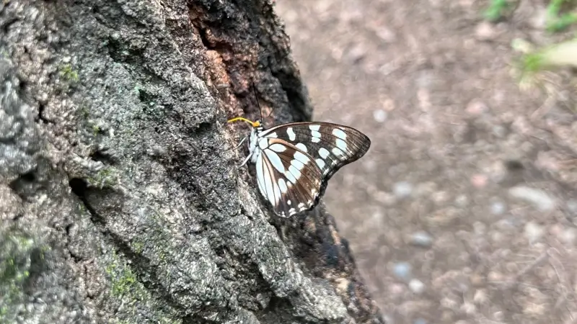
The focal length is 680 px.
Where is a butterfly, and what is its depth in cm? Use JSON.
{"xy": [299, 160], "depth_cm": 24.0}
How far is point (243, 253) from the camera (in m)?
0.191
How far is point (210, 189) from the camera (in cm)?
18.9
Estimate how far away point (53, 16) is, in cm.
16.1
